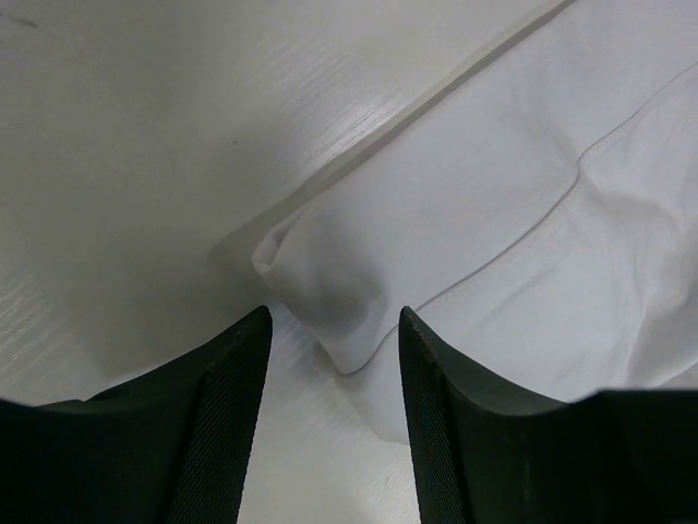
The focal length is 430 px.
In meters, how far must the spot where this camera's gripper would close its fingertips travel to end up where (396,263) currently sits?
0.04

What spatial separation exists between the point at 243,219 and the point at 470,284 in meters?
0.12

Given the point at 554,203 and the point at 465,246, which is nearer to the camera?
the point at 465,246

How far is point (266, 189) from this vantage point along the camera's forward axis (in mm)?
136

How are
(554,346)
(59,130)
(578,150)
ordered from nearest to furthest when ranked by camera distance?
1. (59,130)
2. (578,150)
3. (554,346)

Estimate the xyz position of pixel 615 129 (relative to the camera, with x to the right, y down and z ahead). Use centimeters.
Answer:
(13.9, -7.1, 22.1)

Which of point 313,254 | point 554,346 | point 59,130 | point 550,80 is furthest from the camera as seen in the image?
point 554,346

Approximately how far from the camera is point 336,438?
196mm

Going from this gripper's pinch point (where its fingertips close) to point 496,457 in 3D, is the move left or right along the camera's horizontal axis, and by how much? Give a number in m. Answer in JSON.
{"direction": "right", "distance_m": 0.024}

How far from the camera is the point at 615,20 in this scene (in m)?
0.19

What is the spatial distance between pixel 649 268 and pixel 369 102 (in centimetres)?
22.7

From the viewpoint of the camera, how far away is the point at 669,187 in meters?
0.28

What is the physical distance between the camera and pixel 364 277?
0.17 meters

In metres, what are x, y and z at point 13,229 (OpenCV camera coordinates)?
(-0.083, -0.009, 0.105)

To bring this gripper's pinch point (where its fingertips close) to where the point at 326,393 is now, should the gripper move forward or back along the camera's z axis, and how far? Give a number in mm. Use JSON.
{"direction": "forward", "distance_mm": 33}

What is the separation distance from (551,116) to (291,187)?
0.420 ft

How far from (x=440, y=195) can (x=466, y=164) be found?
0.057 ft

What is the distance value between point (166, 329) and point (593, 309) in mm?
218

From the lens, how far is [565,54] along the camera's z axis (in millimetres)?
181

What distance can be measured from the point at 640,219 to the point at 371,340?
0.20 metres

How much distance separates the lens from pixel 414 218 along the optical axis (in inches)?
6.80

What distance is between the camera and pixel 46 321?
0.382 ft

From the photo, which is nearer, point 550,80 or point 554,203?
point 550,80

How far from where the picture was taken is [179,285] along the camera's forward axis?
0.13 meters

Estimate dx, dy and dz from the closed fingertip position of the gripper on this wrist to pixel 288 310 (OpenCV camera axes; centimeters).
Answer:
(-1.6, 0.0, 0.8)

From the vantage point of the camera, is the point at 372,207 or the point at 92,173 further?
the point at 372,207

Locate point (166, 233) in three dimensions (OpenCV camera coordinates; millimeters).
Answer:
(-53, -10, 125)
